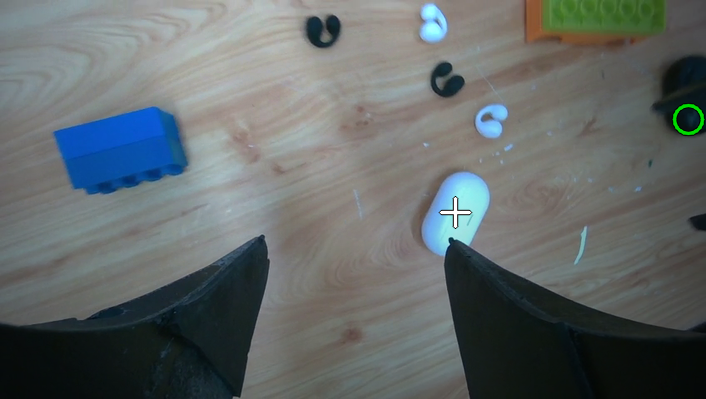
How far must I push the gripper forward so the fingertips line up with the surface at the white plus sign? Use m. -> 0.082 m
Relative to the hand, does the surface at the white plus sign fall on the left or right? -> right
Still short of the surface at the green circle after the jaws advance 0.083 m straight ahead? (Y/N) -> Y
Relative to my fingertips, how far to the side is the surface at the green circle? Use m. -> right 0.273 m
